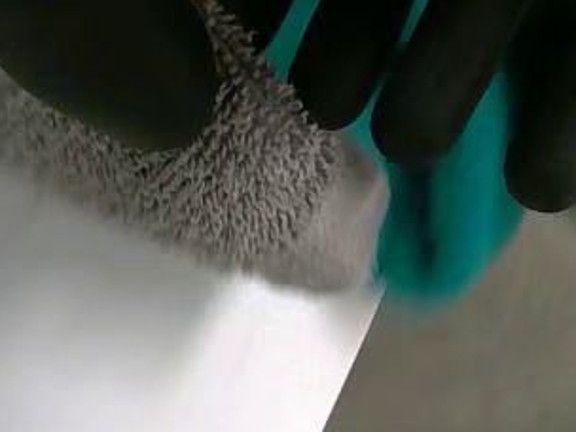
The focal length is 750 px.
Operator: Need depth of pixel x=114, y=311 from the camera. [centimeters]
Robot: 21.2 cm
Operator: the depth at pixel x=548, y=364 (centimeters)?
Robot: 90.5 cm
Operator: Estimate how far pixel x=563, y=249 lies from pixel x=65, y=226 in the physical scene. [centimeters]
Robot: 69.8 cm
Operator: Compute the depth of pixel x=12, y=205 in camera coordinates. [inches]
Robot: 7.7 in
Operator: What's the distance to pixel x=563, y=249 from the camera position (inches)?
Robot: 31.6 in
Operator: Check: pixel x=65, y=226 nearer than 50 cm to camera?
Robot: Yes
